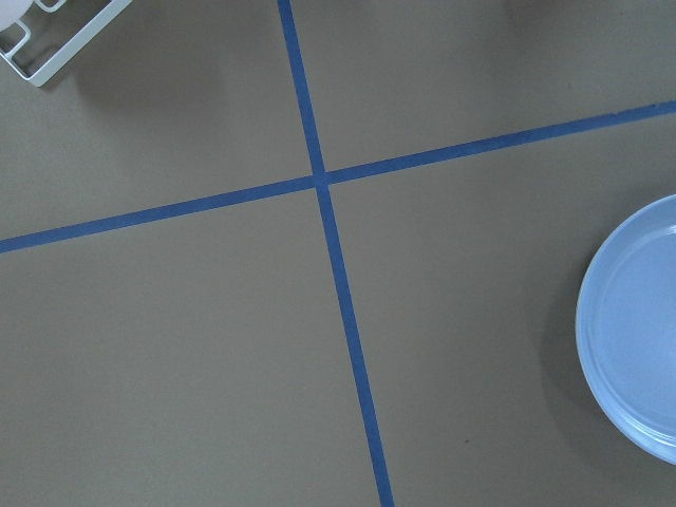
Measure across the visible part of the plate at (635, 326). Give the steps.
Actual size ~ 15.3 cm
Edges: (625, 220), (625, 435)
Size in pixels = 435 - 220 = 215 px
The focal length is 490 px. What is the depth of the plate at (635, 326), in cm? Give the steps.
Depth = focal length * actual size / size in pixels = 490 * 15.3 / 215 = 34.9 cm
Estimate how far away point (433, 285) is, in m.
0.38
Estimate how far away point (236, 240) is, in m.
0.38
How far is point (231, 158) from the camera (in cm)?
38.3
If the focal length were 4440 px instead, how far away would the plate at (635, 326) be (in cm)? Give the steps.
Depth = focal length * actual size / size in pixels = 4440 * 15.3 / 215 = 316.0 cm
